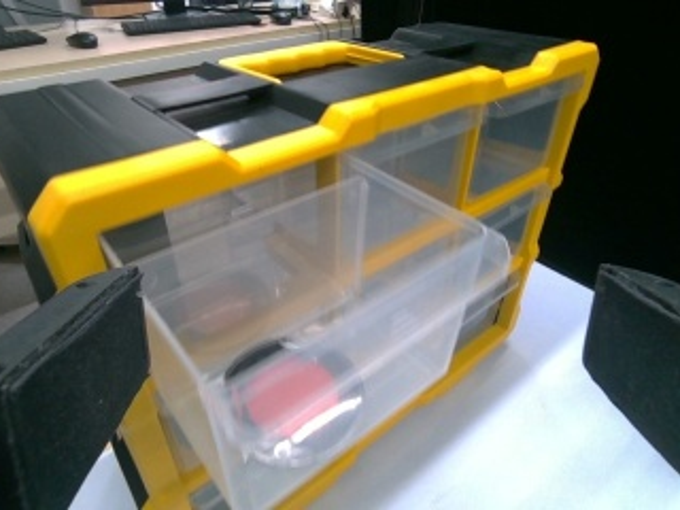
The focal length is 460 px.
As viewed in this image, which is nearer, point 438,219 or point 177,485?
point 438,219

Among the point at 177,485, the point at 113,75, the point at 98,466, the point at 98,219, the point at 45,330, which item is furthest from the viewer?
the point at 113,75

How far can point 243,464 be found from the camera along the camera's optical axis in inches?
5.73

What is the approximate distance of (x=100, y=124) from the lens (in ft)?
0.661

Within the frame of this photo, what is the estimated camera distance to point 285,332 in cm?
23.5

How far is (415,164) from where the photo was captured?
11.76 inches

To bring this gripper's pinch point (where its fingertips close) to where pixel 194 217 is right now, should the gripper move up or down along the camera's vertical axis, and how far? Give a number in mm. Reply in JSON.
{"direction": "up", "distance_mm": 23}

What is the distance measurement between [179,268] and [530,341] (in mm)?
465

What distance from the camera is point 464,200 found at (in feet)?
1.141

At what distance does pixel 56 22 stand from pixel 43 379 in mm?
2030

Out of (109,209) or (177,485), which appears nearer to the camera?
(109,209)

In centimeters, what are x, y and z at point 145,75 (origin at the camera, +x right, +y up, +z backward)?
(-54.0, 49.9, -125.0)

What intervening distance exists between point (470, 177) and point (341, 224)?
0.509 feet

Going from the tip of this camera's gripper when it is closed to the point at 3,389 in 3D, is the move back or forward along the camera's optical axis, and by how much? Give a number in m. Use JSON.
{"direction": "back", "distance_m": 0.061}

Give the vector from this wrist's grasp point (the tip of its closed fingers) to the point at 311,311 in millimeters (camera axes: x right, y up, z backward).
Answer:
(-19, -22, -128)

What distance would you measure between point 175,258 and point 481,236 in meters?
0.113

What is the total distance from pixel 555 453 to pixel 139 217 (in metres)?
0.417

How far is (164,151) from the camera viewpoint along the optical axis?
0.178 meters

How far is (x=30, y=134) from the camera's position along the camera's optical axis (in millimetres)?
192

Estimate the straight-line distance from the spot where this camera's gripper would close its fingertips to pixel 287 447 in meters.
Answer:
0.076

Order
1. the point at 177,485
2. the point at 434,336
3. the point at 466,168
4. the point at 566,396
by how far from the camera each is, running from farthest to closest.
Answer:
1. the point at 566,396
2. the point at 466,168
3. the point at 177,485
4. the point at 434,336

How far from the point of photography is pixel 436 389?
1.493 ft

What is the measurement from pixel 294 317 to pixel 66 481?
170 millimetres

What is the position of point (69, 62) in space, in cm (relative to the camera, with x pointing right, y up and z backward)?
(-69.1, 49.1, -113.6)

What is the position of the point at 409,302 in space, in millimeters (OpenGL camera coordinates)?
(23, -16, -155)

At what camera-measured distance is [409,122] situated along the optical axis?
0.252 meters
